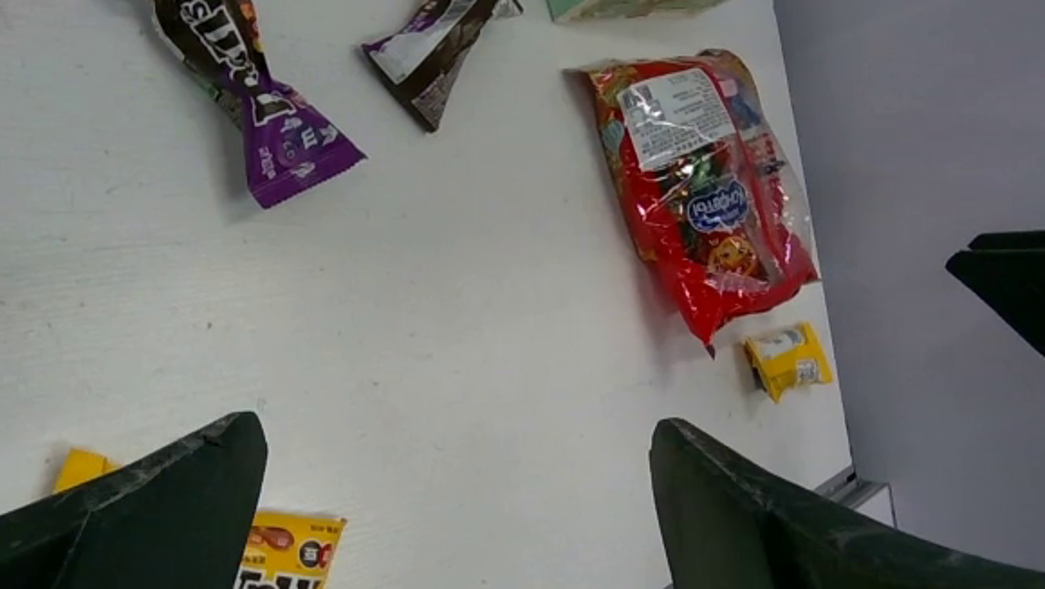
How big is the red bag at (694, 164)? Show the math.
Physical span ≈ 20.6 cm
Edges: (649, 62), (760, 311)
Span in pixels = sqrt((760 - 649)^2 + (311 - 62)^2) = 273 px
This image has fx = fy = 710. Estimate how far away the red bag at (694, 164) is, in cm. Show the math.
Depth = focal length * physical span / span in pixels = 710 * 20.6 / 273 = 53.6 cm
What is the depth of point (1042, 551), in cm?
71.2
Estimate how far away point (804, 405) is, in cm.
71.2
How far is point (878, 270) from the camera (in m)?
0.770
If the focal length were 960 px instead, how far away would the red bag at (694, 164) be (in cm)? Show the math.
Depth = focal length * physical span / span in pixels = 960 * 20.6 / 273 = 72.4 cm
